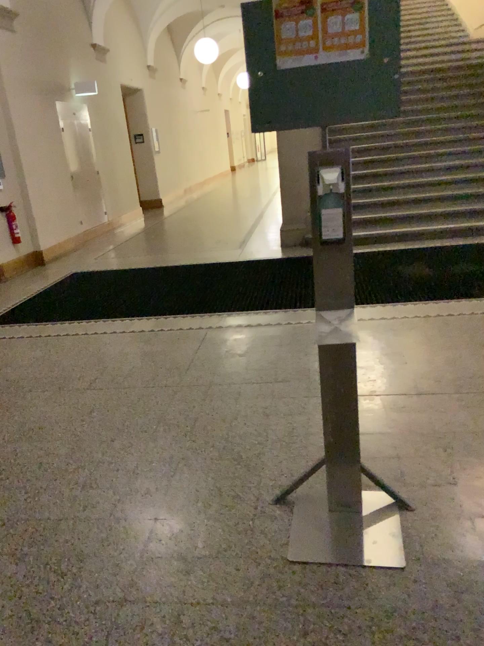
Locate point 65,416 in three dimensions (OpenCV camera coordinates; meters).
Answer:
(-1.00, 0.57, 3.03)

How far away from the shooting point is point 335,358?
1.84 metres

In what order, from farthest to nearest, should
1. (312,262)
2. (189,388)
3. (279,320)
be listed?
1. (279,320)
2. (189,388)
3. (312,262)

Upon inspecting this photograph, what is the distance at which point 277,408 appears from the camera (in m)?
2.89

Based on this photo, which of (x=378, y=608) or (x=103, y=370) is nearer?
(x=378, y=608)

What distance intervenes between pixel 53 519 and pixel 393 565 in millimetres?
1336

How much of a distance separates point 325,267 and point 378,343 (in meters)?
1.97

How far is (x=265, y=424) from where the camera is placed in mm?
2756

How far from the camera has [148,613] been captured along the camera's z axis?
1.69 meters

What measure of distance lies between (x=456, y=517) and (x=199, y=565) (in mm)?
952

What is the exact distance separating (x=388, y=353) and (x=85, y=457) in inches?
76.1

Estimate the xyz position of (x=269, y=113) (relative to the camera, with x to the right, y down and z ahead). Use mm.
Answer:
(97, -682, 1802)

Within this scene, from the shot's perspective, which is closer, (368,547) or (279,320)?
(368,547)

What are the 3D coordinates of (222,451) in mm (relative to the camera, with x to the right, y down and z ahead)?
(-91, 648, 2549)

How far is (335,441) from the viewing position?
6.61 ft

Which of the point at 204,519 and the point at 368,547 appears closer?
the point at 368,547

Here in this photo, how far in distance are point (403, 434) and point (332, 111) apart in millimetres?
1520

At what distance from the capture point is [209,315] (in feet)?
15.0

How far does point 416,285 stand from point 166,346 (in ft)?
7.37

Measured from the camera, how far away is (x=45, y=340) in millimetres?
4332

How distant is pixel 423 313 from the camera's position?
4023 millimetres

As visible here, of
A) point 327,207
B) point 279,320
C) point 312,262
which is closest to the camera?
point 327,207

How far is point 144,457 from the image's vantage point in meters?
2.56
